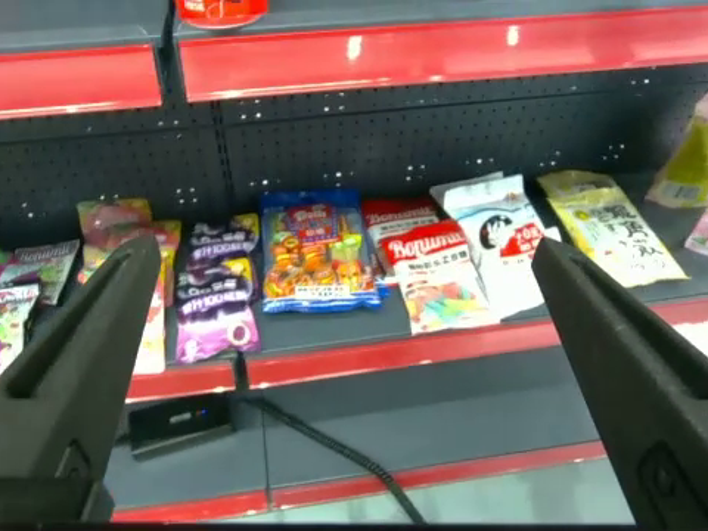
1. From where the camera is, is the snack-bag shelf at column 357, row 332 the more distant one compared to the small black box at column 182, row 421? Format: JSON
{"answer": false}
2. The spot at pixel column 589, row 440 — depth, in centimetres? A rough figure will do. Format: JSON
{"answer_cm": 99}
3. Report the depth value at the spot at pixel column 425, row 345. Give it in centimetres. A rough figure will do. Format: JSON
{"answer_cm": 66}
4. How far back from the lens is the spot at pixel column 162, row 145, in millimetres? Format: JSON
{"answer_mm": 679}
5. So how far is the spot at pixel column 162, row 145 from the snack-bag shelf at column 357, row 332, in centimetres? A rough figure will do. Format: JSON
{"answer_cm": 39}
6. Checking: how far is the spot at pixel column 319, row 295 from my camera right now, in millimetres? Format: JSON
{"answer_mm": 643}
